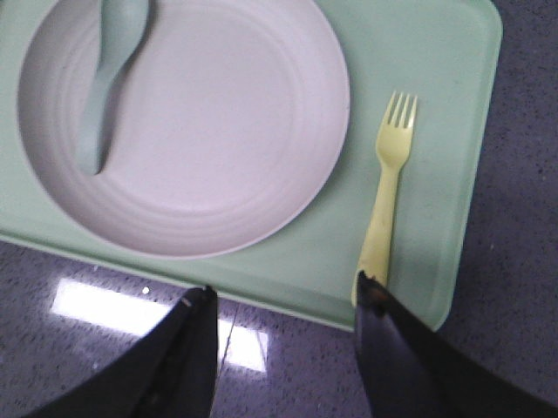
does the plate at pixel (229, 106) fall within 42 cm of gripper tips
Options: Yes | No
Answer: Yes
In the image from the wrist camera, what shift lines the gripper up on the tray at pixel (432, 50)?
Options: 11.3 cm to the left / 6.2 cm up | 11.3 cm to the right / 6.2 cm down | 11.3 cm to the left / 6.2 cm down | 11.3 cm to the right / 6.2 cm up
Answer: 11.3 cm to the right / 6.2 cm up
Work out how far the tray at pixel (432, 50) is from the camera's viewpoint.
Options: 22.4 cm | 32.5 cm | 15.5 cm | 10.7 cm
Answer: 32.5 cm
